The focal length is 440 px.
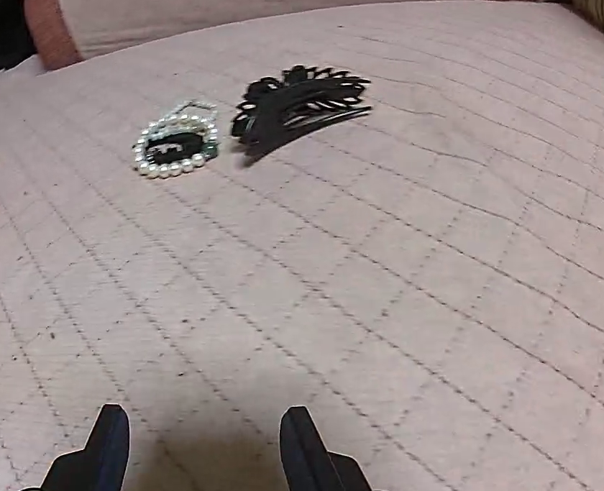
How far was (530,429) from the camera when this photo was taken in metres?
0.150

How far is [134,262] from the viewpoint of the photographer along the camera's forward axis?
0.245 metres

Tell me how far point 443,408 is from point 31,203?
12.80 inches

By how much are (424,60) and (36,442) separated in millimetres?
417

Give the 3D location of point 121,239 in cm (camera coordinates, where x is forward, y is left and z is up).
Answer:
(26.1, 11.3, 0.5)

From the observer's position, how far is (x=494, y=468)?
0.143 meters

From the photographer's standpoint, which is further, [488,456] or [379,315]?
[379,315]

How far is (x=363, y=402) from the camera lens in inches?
6.73

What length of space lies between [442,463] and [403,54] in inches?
14.22

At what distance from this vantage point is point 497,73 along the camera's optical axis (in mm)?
355

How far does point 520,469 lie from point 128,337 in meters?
0.190

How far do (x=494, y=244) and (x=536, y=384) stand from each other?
81 millimetres

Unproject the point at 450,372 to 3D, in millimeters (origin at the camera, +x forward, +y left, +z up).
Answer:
(175, -65, -51)

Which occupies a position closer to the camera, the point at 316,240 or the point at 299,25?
the point at 316,240

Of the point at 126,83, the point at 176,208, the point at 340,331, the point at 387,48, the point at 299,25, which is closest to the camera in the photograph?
the point at 340,331

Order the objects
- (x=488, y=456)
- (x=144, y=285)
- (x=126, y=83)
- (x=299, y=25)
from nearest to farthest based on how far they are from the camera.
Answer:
(x=488, y=456) < (x=144, y=285) < (x=126, y=83) < (x=299, y=25)

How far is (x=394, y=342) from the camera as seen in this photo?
18.9cm

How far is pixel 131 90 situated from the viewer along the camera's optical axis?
0.425m

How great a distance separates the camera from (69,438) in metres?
0.165

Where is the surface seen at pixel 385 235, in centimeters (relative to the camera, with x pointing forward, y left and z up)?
(23.6, -4.5, 0.6)

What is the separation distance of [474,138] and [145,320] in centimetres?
24.4

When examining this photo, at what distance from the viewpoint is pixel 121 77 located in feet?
1.526

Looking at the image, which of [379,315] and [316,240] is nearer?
[379,315]
